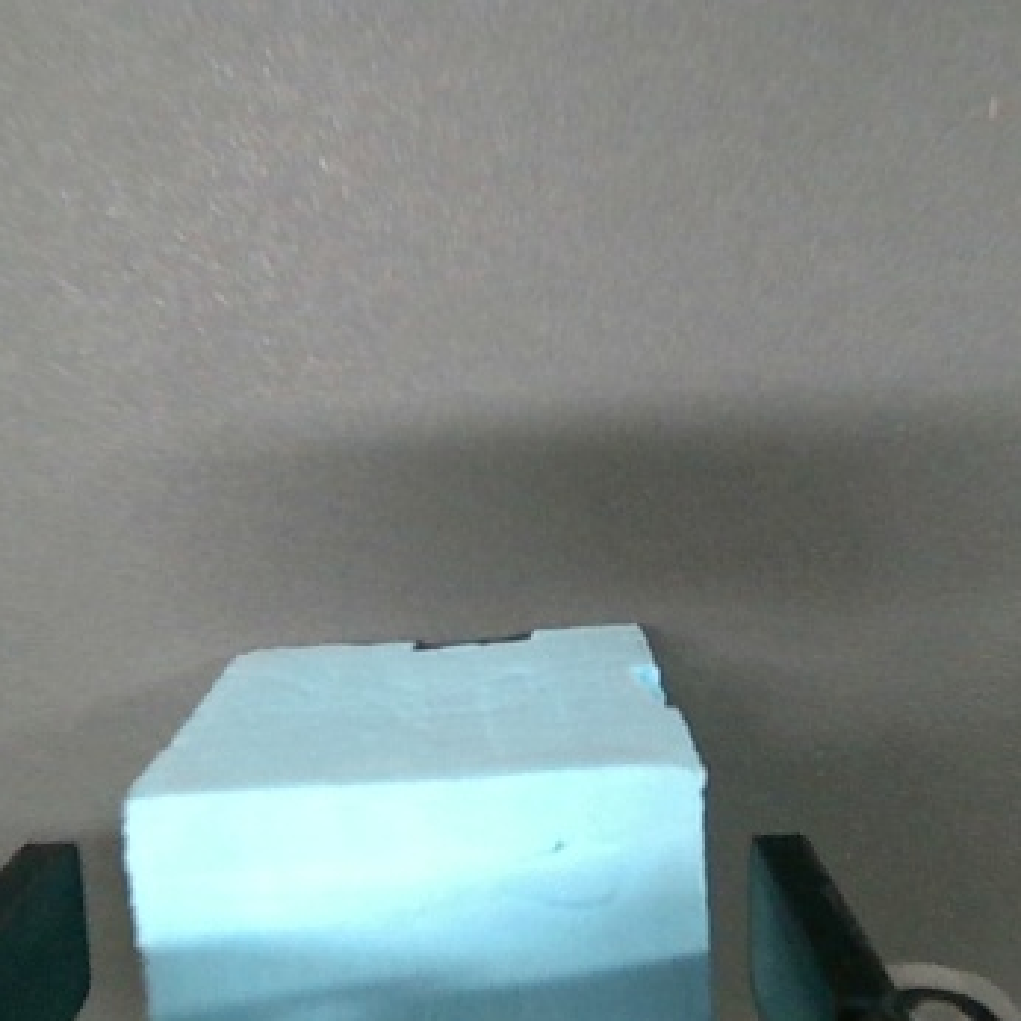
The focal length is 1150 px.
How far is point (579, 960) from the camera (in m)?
0.12
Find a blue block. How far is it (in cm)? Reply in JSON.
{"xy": [414, 866], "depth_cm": 11.6}
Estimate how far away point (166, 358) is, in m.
0.16
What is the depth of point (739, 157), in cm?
16.0
